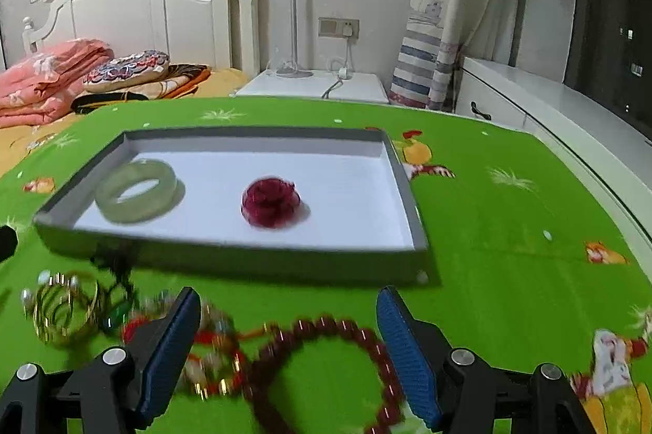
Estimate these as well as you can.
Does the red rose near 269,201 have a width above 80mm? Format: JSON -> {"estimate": false}
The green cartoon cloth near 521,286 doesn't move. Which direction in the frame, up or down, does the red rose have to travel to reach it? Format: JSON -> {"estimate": "down"}
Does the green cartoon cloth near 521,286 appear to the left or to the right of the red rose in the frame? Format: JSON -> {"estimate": "right"}
